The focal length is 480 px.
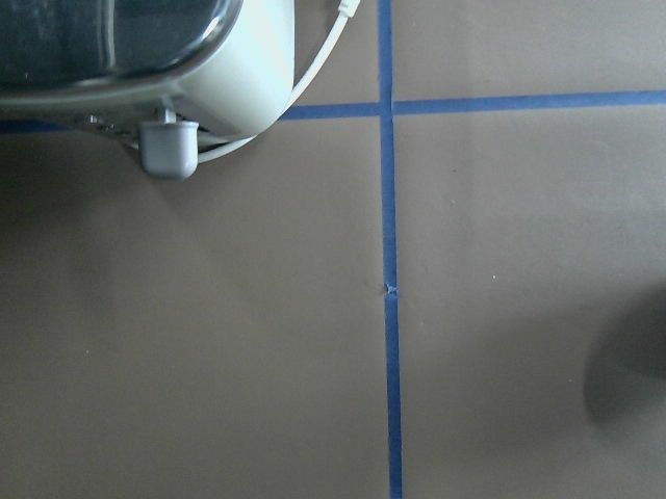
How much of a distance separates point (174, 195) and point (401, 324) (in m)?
0.199

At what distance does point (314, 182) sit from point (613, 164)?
0.220 meters

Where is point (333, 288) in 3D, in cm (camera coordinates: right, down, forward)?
(0.0, 2.8, 37.0)

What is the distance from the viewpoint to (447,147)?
358mm

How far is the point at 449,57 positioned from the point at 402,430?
28.3 centimetres

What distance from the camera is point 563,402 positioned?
36.8cm

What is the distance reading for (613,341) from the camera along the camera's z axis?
0.363m

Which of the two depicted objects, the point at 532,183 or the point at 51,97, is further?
the point at 532,183

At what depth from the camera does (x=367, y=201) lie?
364mm

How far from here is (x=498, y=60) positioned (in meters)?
0.352

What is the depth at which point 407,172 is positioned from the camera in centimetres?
36.1

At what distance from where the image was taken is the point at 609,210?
356 millimetres

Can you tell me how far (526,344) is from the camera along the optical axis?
0.366 m

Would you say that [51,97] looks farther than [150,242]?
No

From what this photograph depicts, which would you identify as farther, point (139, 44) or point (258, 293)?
point (258, 293)

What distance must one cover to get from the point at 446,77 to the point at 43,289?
13.75 inches

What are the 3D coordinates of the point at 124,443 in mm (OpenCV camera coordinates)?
(-167, 153, 385)

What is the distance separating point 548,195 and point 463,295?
0.097 meters

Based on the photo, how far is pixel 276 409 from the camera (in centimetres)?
37.8

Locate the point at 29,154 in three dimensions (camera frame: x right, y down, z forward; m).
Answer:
(-0.234, -0.075, 0.371)

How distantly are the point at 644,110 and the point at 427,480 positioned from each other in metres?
0.321
